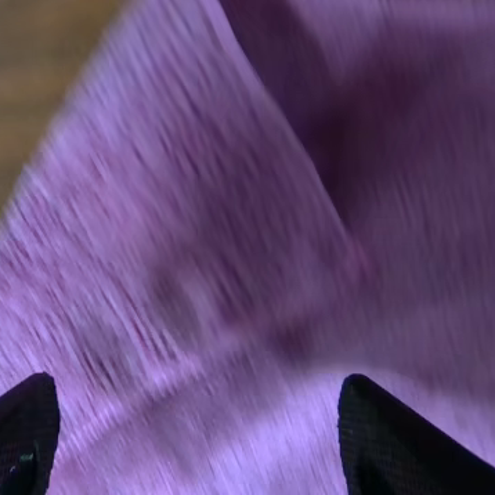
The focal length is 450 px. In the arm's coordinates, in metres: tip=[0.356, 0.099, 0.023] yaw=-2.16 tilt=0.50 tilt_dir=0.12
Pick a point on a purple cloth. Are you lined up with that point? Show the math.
Purple cloth: at (325, 202)
Where the gripper would land: (231, 364)
Gap right in the image ~ 0.025 m
Gap up in the image ~ 0.044 m
Image right, in the arm's axes = (cos(yaw), sin(yaw)) = (cos(-2.16), sin(-2.16)) = (-0.556, -0.831)
Image up, in the arm's axes = (-sin(yaw), cos(yaw)) = (0.831, -0.556)
Move = gap right * image right + gap up * image up = 0.025 * (-0.556, -0.831) + 0.044 * (0.831, -0.556) = (0.023, -0.045) m
Target = tip + move = (0.356, 0.099) + (0.023, -0.045) = (0.379, 0.054) m
Length of the move = sqrt(0.023**2 + (-0.045)**2) = 0.051 m
Lined up (within 0.02 m)? 0.051 >= 0.02, so no
